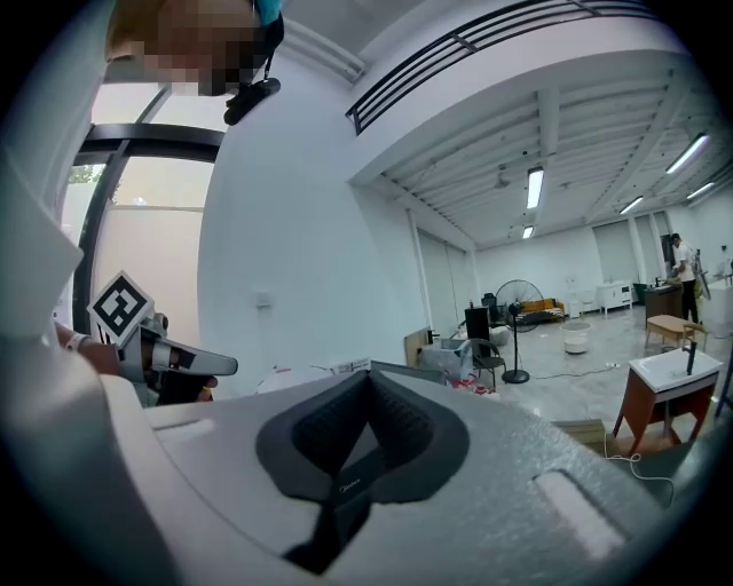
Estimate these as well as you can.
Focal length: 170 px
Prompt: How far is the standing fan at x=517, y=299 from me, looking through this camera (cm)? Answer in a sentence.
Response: In this image, the depth of the standing fan at x=517, y=299 is roughly 211 cm.

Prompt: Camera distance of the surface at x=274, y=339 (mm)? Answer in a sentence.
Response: Seen from the camera, the surface at x=274, y=339 lies at a depth of 958 mm.

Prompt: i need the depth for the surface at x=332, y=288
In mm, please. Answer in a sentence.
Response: From where the picture was taken, the surface at x=332, y=288 is about 1311 mm away.

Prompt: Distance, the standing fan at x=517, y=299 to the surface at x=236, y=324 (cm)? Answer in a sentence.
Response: The distance of the standing fan at x=517, y=299 from the surface at x=236, y=324 is about 323 cm.

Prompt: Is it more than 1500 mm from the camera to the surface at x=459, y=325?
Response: Yes

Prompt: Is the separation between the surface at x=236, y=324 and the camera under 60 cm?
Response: No

